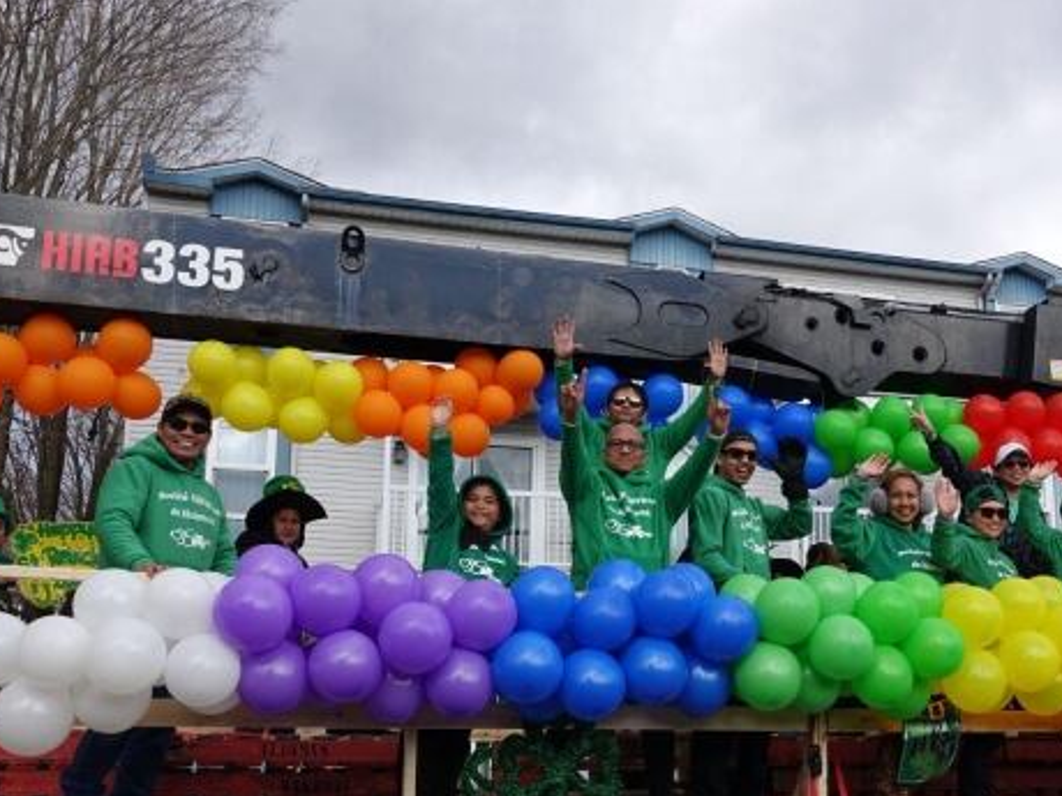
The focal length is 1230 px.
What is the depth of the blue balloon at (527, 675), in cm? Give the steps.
Opposite edges: (527, 630), (527, 709)
Real size ≈ 26.6 cm
Size in the image = 709 - 630 = 79 px
Distance = focal length × real size / size in the image = 1230 × 26.6 / 79 = 414.2 cm
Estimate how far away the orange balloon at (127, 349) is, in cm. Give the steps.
Opposite edges: (94, 345), (153, 345)
Real size ≈ 22.2 cm
Size in the image = 153 - 94 = 59 px
Distance = focal length × real size / size in the image = 1230 × 22.2 / 59 = 462.8 cm
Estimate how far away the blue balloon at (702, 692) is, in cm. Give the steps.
Opposite edges: (698, 660), (698, 719)
Real size ≈ 21.3 cm
Size in the image = 719 - 660 = 59 px
Distance = focal length × real size / size in the image = 1230 × 21.3 / 59 = 444.1 cm
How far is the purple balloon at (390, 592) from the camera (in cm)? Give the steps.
Opposite edges: (375, 554), (375, 631)
Real size ≈ 25.8 cm
Size in the image = 631 - 554 = 77 px
Distance = focal length × real size / size in the image = 1230 × 25.8 / 77 = 412.1 cm
